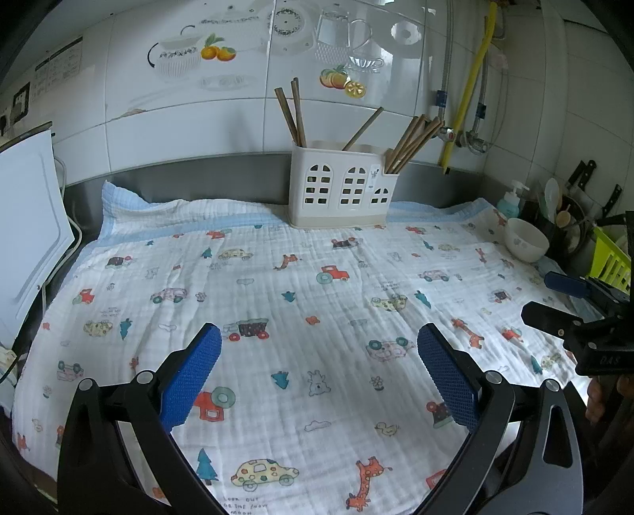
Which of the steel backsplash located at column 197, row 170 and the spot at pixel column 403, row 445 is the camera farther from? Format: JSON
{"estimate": "steel backsplash located at column 197, row 170"}
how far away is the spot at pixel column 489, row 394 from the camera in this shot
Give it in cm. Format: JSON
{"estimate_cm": 5.4}
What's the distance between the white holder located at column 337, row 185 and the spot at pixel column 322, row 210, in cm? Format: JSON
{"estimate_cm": 5.0}
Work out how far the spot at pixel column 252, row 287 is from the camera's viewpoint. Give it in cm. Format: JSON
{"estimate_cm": 29.2}
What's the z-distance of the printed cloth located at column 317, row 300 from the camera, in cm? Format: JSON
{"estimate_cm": 28.5}
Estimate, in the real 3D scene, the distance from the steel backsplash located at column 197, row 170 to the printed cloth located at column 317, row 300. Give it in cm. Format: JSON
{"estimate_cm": 32.6}
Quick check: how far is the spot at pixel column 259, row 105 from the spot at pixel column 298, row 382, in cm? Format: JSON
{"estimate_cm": 43.6}
